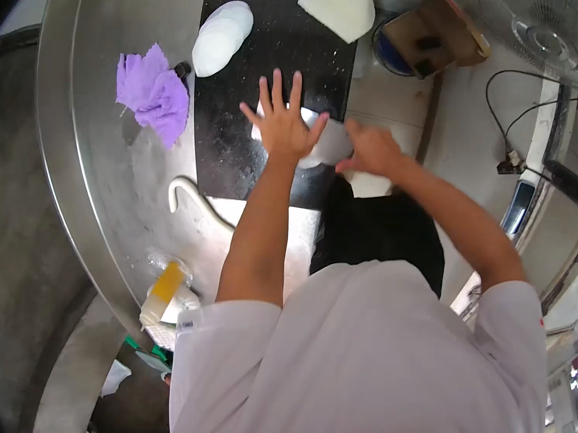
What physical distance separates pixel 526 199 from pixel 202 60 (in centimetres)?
88.7

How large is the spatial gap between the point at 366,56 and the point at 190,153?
39.68 inches

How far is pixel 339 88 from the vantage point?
38.8 centimetres

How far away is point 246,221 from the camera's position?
0.298m

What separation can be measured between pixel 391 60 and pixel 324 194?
781mm

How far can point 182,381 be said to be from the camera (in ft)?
0.535

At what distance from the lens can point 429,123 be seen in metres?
1.004

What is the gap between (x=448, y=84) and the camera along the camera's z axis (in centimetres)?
75.8

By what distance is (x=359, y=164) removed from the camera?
411mm

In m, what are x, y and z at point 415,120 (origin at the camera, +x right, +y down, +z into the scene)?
(0.643, -0.508, 1.034)

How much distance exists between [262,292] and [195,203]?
421mm

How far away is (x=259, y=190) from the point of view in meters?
0.335

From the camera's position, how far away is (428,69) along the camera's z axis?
2.369 feet

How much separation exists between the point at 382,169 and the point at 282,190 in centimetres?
17.0

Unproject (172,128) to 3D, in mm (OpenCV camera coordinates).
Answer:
(-277, -210, 486)

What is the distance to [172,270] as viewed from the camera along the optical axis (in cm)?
72.9

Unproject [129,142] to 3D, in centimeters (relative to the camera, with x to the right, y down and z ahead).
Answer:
(-44.5, -20.6, 52.5)
